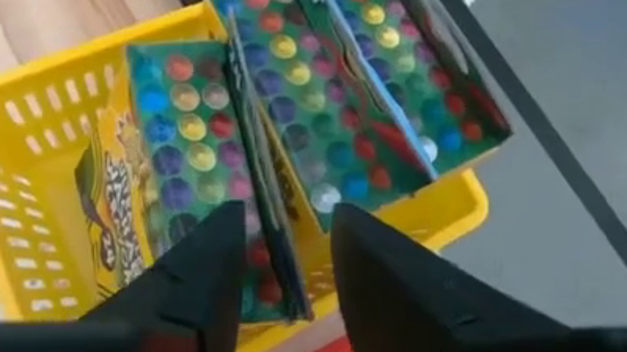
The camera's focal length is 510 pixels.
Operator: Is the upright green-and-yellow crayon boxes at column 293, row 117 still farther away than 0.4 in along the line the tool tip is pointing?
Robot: Yes.
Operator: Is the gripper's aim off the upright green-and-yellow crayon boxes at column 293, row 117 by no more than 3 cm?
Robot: Yes.
